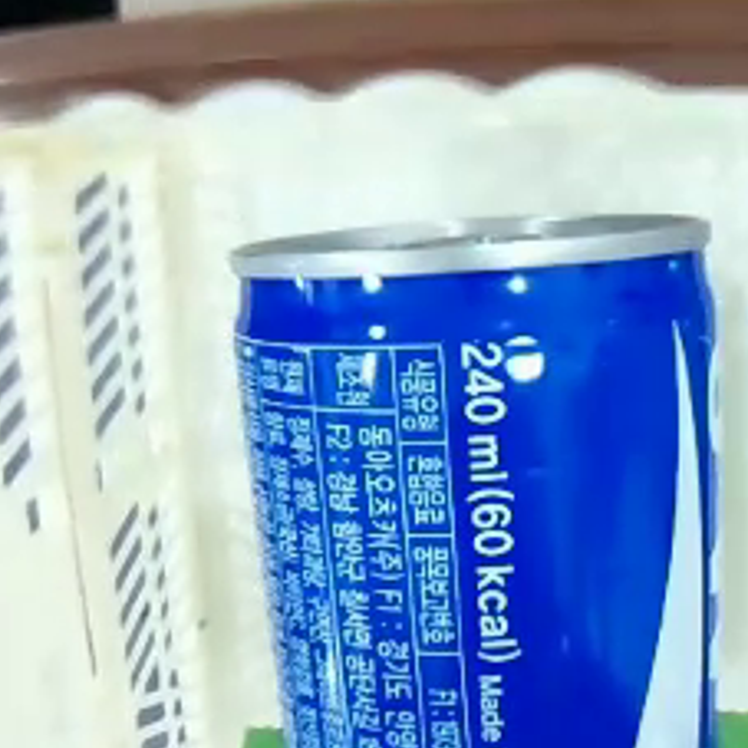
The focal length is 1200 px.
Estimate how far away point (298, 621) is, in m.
0.118
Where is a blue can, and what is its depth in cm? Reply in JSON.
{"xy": [472, 393], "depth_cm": 10.7}
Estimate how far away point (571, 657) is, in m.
0.113
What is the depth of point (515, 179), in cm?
37.5
